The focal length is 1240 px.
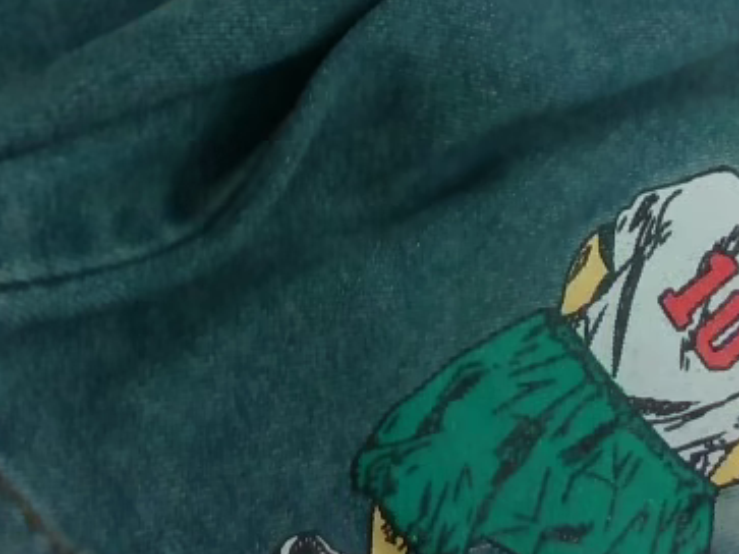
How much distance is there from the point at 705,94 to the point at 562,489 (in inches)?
3.87

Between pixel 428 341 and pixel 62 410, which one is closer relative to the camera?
pixel 62 410

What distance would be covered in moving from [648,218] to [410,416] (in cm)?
7.3

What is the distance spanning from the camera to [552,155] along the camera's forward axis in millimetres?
252

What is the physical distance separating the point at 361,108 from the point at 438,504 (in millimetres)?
72

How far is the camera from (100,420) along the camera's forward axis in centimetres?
19.4

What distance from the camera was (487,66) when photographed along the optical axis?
240mm

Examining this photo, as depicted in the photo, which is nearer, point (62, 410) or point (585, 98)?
point (62, 410)

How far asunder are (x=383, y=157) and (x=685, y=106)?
78 millimetres

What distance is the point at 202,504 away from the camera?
0.652 ft

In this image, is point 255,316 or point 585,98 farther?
point 585,98

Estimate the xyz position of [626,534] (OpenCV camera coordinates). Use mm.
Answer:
(47, 47, 235)

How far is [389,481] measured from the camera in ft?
0.708

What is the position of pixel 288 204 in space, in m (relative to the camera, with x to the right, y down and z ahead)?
(-0.014, -0.013, 0.221)

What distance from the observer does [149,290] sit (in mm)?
202

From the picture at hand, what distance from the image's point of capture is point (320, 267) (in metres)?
0.221

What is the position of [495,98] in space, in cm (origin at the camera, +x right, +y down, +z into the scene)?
(2.4, -3.4, 24.2)

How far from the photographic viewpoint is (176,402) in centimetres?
20.1

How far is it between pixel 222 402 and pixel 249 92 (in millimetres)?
56

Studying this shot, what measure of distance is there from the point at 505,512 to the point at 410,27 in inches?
3.52

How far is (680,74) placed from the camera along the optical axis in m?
0.276
